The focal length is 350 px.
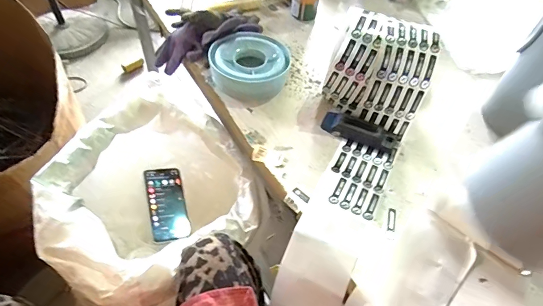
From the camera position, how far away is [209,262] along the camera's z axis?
0.49 meters

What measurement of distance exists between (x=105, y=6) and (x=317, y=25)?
4.966 feet

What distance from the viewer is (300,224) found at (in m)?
0.52

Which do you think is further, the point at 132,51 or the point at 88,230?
the point at 132,51

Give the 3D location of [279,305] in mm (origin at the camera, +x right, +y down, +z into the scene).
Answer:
(13, 224, 507)

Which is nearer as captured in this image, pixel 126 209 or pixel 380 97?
pixel 380 97

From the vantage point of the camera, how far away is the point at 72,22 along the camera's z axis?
1.69m

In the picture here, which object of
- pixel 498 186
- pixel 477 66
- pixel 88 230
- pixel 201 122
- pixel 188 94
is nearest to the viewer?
pixel 498 186

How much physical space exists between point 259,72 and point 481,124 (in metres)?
0.44

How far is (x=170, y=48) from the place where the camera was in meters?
0.76

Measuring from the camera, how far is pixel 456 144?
63.9cm

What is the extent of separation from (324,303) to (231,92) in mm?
418

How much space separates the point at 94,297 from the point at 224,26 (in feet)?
1.73

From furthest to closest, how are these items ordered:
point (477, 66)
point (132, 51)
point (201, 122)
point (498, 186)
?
point (132, 51) → point (477, 66) → point (201, 122) → point (498, 186)

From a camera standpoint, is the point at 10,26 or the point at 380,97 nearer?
the point at 380,97

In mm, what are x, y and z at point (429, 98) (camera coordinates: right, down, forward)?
(319, -108, 720)

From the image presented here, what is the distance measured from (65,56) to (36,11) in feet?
1.86

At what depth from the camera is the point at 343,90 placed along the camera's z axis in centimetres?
61.7

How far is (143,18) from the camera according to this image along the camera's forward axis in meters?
1.13

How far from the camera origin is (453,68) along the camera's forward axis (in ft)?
2.56

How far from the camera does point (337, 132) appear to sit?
2.080 ft

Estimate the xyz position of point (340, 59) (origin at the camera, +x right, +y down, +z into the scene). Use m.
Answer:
(0.113, -0.153, 0.585)

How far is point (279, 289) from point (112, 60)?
4.852ft
